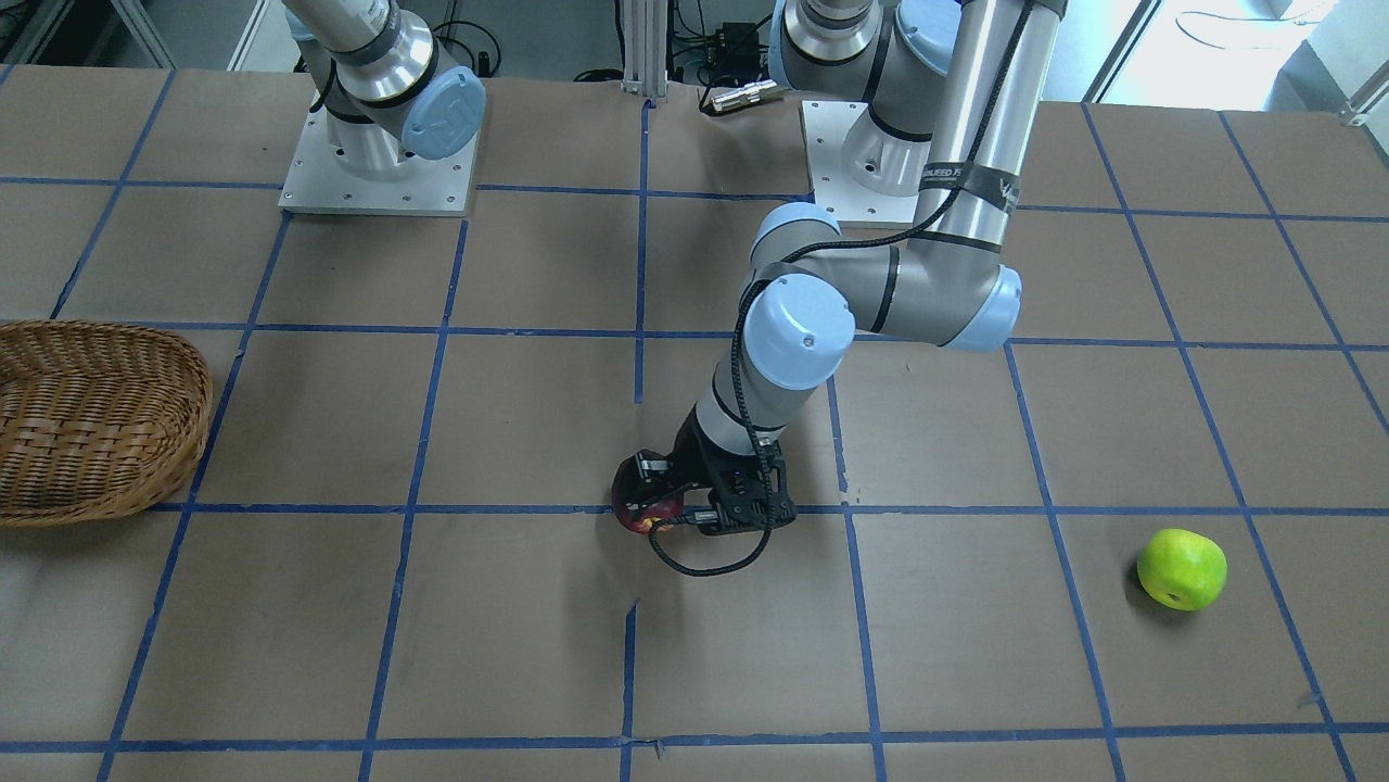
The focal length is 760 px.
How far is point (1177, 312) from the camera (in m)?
1.032
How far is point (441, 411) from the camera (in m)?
0.904
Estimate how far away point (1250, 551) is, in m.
0.861
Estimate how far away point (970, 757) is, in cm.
74.2
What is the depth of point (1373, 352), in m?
1.001
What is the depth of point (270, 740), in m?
0.718
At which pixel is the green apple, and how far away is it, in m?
(1183, 569), 0.774 m
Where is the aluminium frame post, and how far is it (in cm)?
(646, 22), 109.0 cm
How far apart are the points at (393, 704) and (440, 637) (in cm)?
7.3
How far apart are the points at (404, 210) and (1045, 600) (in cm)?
94.8
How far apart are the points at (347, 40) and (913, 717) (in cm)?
88.8
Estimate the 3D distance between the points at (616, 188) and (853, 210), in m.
0.342
